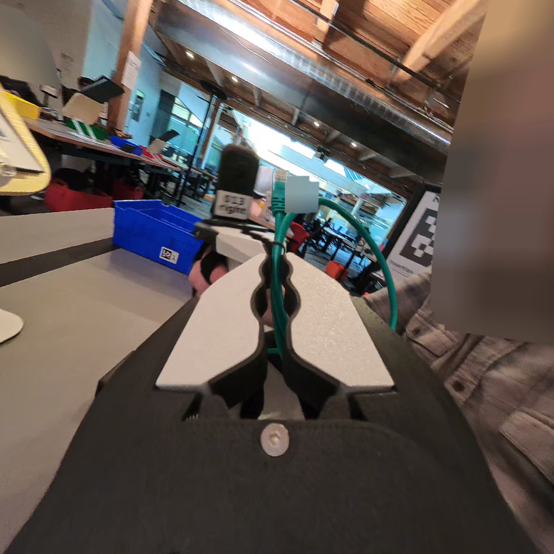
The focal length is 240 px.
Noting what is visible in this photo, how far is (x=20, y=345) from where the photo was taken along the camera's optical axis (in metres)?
0.260

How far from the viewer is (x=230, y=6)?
295.0cm

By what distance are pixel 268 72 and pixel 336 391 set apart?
4849 mm

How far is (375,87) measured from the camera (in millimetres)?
3328

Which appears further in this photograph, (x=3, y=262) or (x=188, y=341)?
(x=3, y=262)

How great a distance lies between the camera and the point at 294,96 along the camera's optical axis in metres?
3.823

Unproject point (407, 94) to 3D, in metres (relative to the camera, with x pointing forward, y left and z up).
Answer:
(3.680, -2.034, 2.850)

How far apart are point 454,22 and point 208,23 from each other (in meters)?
3.257

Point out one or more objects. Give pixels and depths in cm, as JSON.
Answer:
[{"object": "single blue bin", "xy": [156, 234], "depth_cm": 53.8}, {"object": "bench", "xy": [71, 313], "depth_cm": 32.7}]

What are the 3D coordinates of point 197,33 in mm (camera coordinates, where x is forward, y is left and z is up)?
(3519, 1197, 3645)

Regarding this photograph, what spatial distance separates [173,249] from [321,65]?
3.900 meters

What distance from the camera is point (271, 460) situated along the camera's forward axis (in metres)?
0.046

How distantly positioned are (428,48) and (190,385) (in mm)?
3984

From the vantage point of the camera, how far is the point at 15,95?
70.35 inches

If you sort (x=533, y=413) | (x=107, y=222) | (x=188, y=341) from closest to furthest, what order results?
(x=188, y=341) → (x=533, y=413) → (x=107, y=222)

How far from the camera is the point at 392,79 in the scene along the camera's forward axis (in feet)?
11.121

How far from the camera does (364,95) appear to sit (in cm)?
331.2

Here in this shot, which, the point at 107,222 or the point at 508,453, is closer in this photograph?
the point at 508,453
